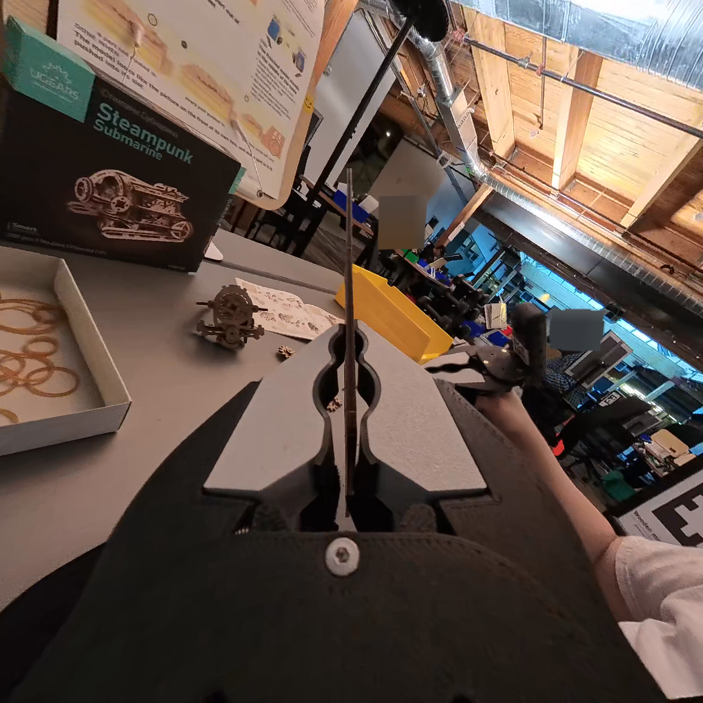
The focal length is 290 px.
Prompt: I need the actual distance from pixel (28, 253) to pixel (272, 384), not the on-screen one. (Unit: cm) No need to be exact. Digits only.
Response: 30

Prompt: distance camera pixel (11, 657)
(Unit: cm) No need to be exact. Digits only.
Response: 11

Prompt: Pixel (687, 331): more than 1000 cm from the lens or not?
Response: no

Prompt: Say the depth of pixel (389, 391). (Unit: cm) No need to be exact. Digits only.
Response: 9

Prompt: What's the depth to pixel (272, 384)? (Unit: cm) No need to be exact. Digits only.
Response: 9

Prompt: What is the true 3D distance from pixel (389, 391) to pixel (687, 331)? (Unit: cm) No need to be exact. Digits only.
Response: 726

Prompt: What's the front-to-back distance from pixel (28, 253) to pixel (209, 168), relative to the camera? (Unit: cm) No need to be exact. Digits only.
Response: 10

